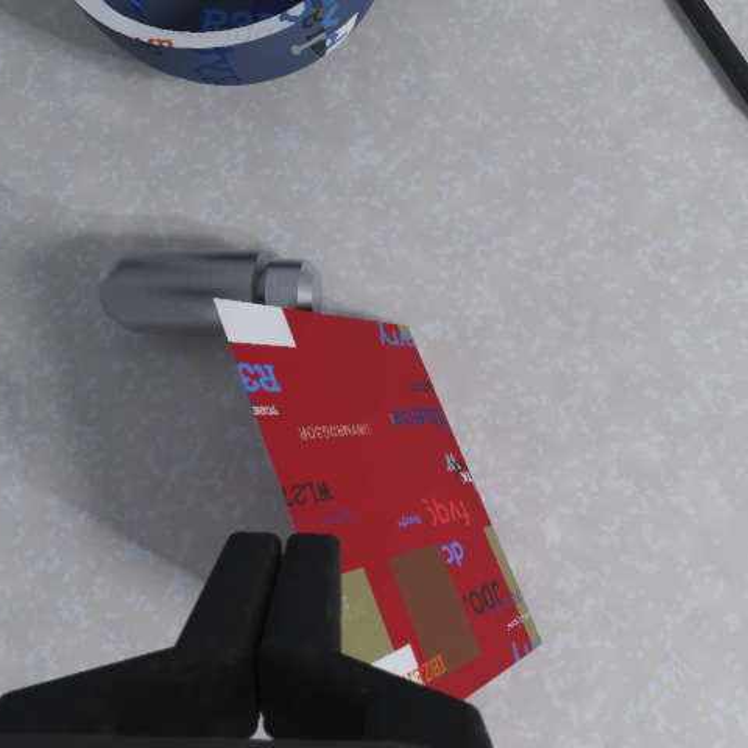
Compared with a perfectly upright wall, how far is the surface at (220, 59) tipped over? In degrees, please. 3 deg
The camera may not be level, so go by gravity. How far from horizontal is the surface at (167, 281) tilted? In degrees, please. 6 deg
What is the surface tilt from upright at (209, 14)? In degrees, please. 90 deg
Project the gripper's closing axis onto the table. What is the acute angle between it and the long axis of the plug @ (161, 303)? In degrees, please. 2 deg
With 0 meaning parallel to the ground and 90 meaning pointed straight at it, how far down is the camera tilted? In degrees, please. 74 deg
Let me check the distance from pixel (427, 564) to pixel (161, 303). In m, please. 0.093 m
